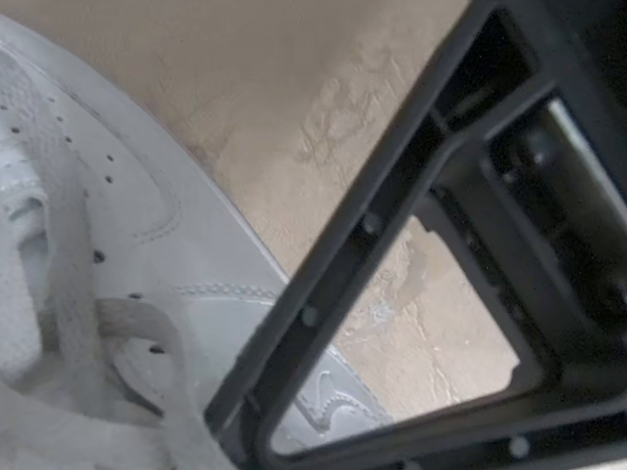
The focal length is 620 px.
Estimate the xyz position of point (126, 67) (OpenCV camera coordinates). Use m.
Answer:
(-0.064, -0.051, 0.220)

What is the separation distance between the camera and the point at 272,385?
0.093m

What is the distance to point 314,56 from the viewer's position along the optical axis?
0.236 metres

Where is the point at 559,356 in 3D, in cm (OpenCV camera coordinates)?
(3.8, 1.8, 9.3)

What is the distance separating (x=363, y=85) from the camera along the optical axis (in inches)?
9.40

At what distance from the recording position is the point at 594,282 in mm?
87

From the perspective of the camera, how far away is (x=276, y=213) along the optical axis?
8.77 inches

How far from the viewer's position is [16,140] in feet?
0.499

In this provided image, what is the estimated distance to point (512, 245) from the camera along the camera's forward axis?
92 millimetres

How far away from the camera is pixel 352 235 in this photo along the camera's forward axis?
9.0 cm

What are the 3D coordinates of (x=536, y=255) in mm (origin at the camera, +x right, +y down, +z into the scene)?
(31, 3, 88)

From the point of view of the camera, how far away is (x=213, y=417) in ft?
0.302
